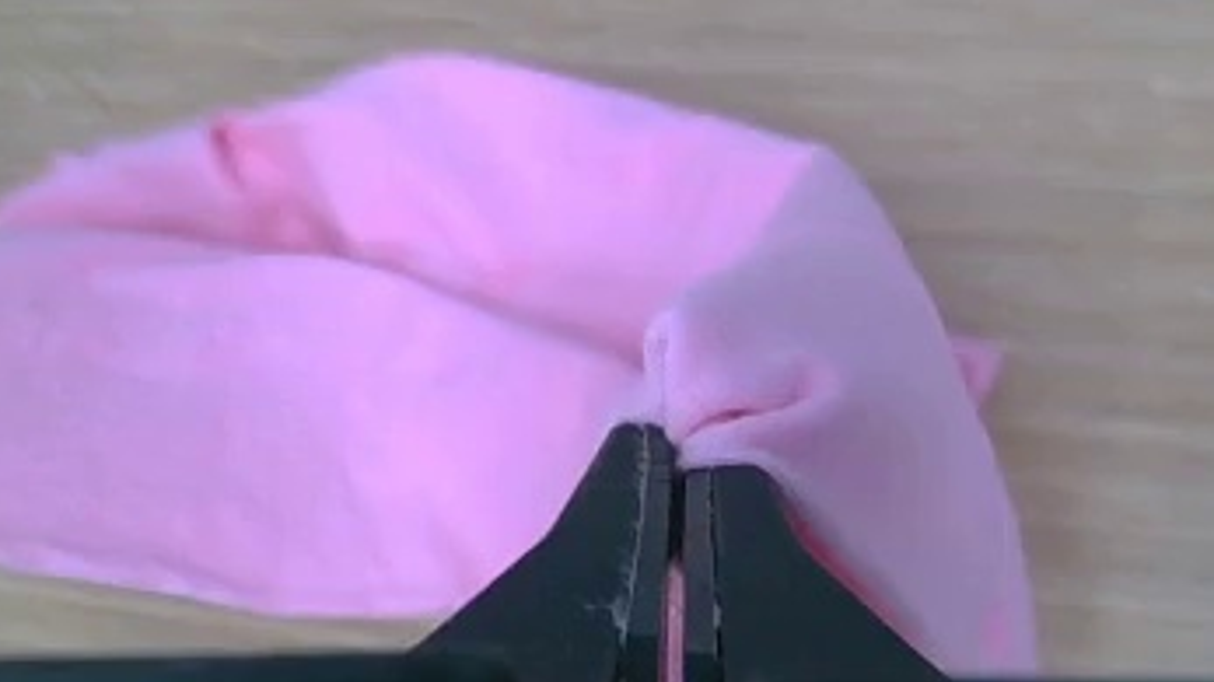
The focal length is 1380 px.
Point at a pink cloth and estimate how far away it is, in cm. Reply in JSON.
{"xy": [306, 351], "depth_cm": 44.7}
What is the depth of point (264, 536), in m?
0.446
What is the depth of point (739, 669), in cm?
8.1
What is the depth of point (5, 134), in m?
0.548
